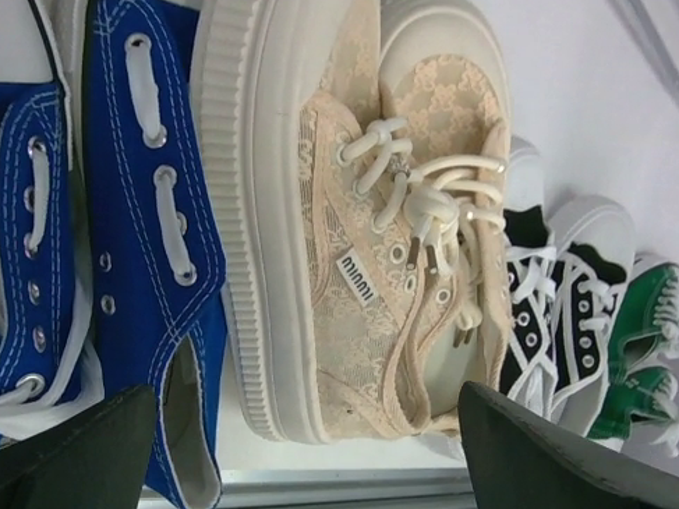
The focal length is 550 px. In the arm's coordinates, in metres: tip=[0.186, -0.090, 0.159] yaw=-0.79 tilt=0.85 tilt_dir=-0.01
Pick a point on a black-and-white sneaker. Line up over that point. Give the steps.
Black-and-white sneaker: at (531, 370)
Going straight down, the gripper lands at: (186, 331)
Error right in the image ≈ 0.254 m
Error up in the image ≈ -0.081 m
Image right, in the arm's axes = (cos(yaw), sin(yaw)) = (cos(-0.79), sin(-0.79)) = (0.704, -0.710)
Image up, in the arm's axes = (-sin(yaw), cos(yaw)) = (0.710, 0.704)
Move = error right × image right + error up × image up = 0.254 × (0.704, -0.710) + (-0.081) × (0.710, 0.704) = (0.121, -0.237) m
Target = tip + move = (0.186, -0.090) + (0.121, -0.237) = (0.307, -0.327) m
Distance to move = √(0.121² + (-0.237)²) = 0.266 m
Lined up to begin with (within 0.02 m)? 0.266 ≥ 0.02, so no
